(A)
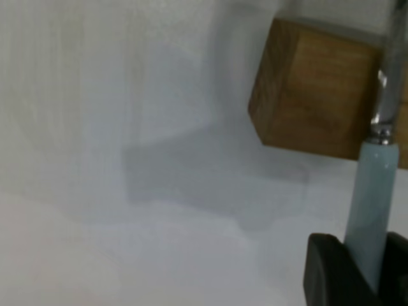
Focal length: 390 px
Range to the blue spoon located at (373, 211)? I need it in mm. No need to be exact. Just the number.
108
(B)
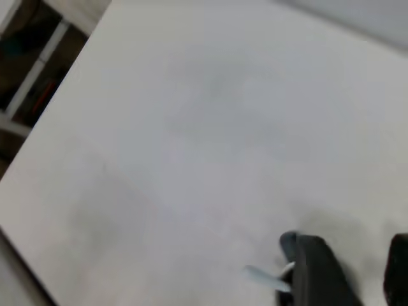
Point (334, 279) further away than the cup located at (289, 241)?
No
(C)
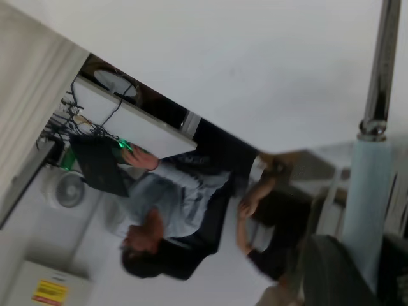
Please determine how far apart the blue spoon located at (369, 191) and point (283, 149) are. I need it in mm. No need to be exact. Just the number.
656
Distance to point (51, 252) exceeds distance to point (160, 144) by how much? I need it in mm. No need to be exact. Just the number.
1503
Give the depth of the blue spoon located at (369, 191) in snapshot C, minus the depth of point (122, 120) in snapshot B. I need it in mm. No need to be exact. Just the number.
-582
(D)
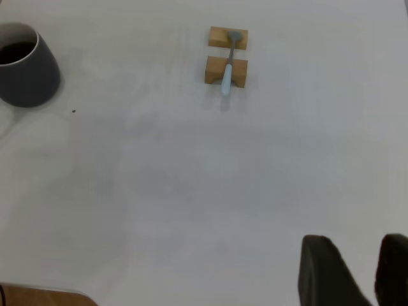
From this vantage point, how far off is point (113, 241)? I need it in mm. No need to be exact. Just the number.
467
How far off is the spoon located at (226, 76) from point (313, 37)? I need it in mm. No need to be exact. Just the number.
190
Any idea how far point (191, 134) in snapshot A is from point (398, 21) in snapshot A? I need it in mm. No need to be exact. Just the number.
73
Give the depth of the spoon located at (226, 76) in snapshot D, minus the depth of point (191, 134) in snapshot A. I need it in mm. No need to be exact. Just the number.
408
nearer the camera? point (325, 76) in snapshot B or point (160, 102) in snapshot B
point (325, 76) in snapshot B
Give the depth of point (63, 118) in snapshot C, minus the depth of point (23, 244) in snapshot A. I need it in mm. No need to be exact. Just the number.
1385
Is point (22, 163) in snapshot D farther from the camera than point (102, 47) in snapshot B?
No
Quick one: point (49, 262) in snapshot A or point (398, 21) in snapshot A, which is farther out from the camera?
point (49, 262) in snapshot A
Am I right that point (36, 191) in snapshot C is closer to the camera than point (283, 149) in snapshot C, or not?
No
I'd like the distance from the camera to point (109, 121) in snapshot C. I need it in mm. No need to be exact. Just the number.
1346
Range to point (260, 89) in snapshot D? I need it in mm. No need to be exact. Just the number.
583
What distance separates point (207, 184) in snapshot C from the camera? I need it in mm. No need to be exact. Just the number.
1912
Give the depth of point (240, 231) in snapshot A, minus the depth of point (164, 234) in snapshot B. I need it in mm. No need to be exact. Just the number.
-441
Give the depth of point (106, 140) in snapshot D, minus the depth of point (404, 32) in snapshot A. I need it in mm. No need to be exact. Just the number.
426
